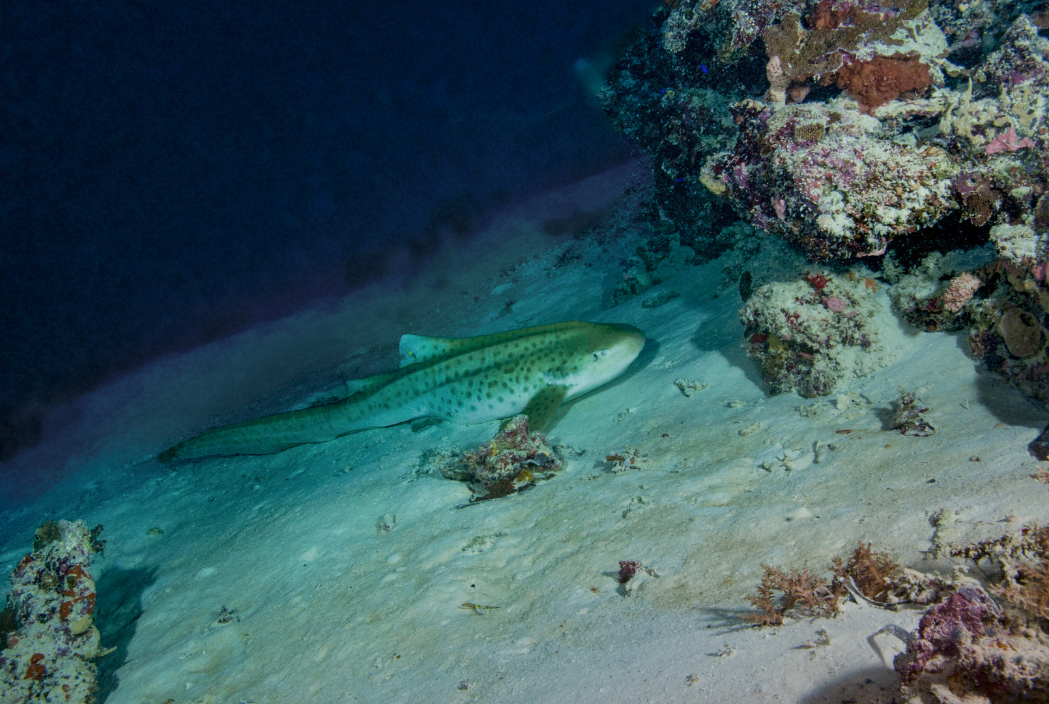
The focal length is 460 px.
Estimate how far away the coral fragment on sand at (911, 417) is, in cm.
282.4
